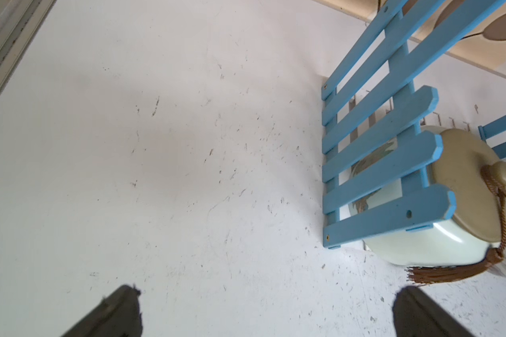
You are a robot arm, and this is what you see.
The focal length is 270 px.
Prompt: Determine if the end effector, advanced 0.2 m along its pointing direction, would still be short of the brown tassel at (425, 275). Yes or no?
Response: no

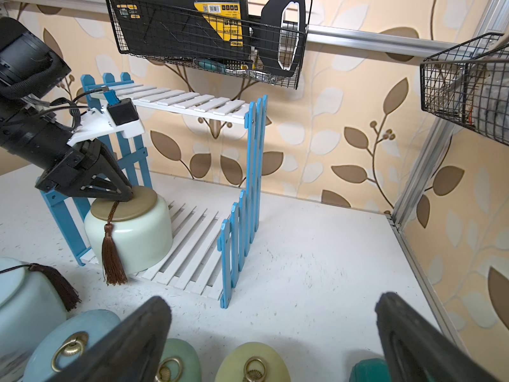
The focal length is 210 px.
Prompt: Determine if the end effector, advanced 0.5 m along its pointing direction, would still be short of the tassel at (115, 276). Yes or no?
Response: no

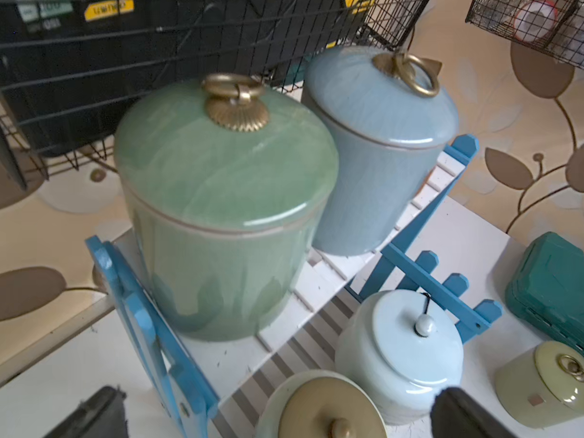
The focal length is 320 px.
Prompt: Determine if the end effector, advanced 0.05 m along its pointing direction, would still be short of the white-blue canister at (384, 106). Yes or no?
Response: yes

